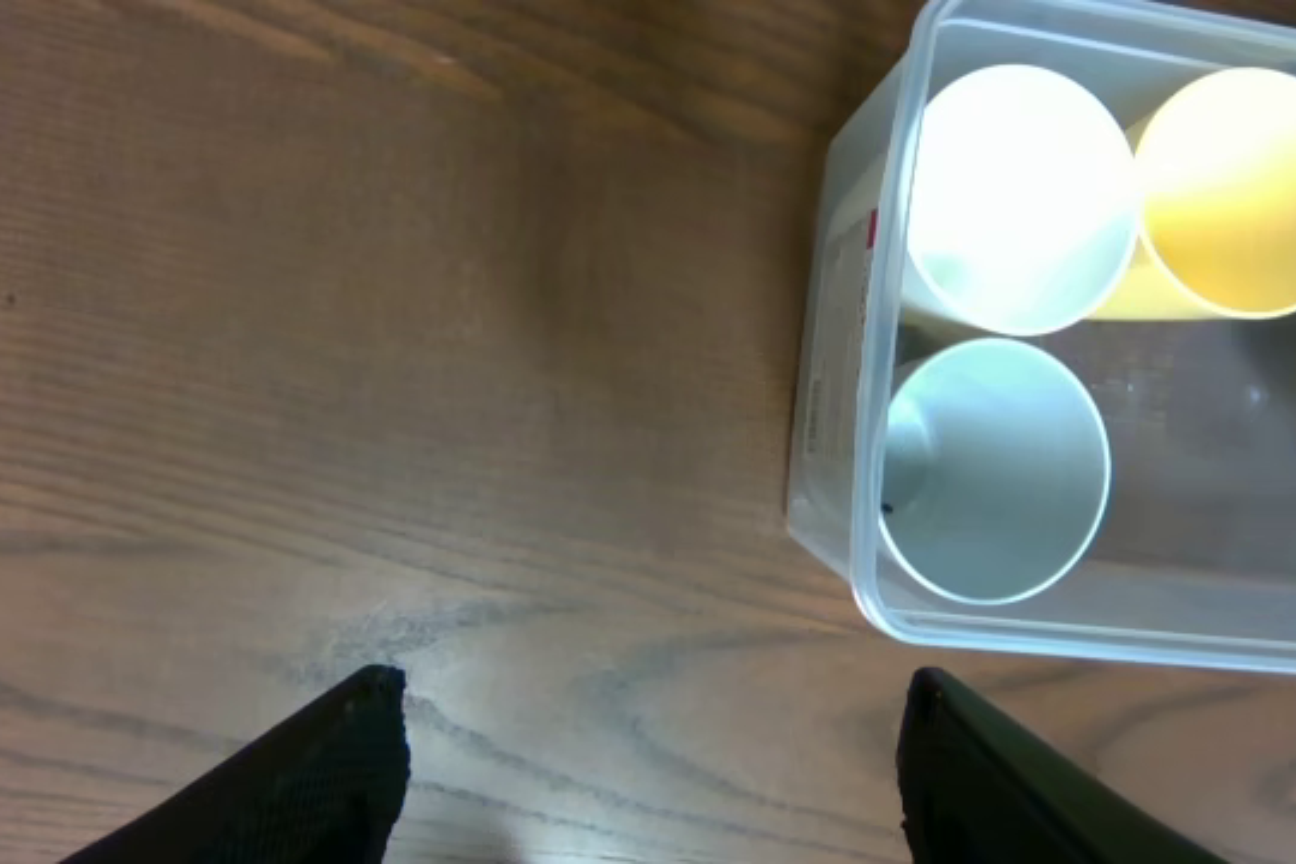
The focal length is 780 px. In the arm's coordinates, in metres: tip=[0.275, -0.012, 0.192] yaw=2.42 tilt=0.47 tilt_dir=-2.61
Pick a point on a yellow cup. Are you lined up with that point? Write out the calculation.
Yellow cup: at (1251, 157)
Spot straight below the gripper: (552, 515)
Error right in the picture: about 0.218 m
Error up in the picture: about 0.124 m
Picture right, in the arm's axes = (cos(yaw), sin(yaw)) = (cos(2.42), sin(2.42)) = (-0.751, 0.661)
Picture up, in the arm's axes = (-sin(yaw), cos(yaw)) = (-0.661, -0.751)
Move = error right * picture right + error up * picture up = 0.218 * (-0.751, 0.661) + 0.124 * (-0.661, -0.751) = (-0.246, 0.051) m
Target = tip + move = (0.275, -0.012) + (-0.246, 0.051) = (0.029, 0.039) m
Length of the move = sqrt((-0.246)^2 + 0.051^2) = 0.251 m
Lined up (within 0.02 m)? 0.251 >= 0.02, so no
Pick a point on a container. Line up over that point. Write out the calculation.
Container: at (1242, 572)
Spot straight below the gripper: (552, 515)
Error right in the picture: about 0.299 m
Error up in the picture: about -0.027 m
Picture right, in the arm's axes = (cos(yaw), sin(yaw)) = (cos(2.42), sin(2.42)) = (-0.751, 0.661)
Picture up, in the arm's axes = (-sin(yaw), cos(yaw)) = (-0.661, -0.751)
Move = error right * picture right + error up * picture up = 0.299 * (-0.751, 0.661) + (-0.027) * (-0.661, -0.751) = (-0.207, 0.218) m
Target = tip + move = (0.275, -0.012) + (-0.207, 0.218) = (0.068, 0.206) m
Length of the move = sqrt((-0.207)^2 + 0.218^2) = 0.301 m
Lined up already (within 0.02 m)? 0.301 >= 0.02, so no
